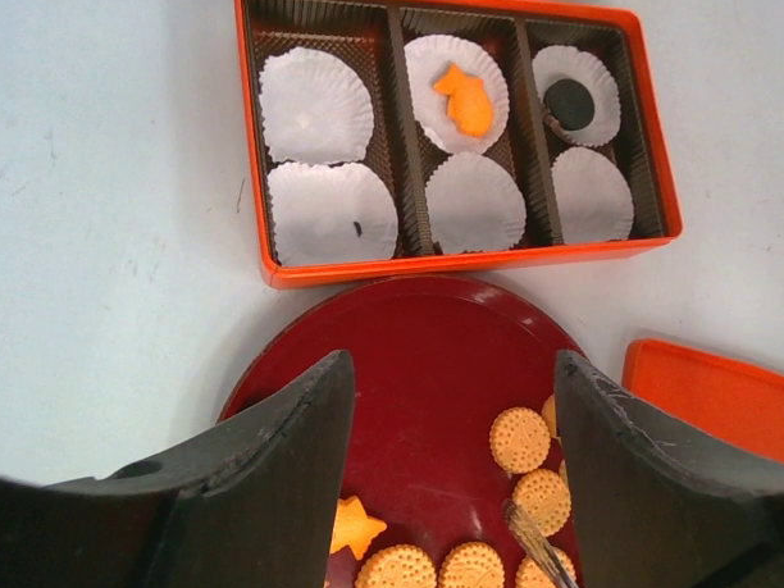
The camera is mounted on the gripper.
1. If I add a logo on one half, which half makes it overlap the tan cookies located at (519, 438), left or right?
right
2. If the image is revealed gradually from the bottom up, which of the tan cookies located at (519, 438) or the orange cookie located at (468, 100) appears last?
the orange cookie
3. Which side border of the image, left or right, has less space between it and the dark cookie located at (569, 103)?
right
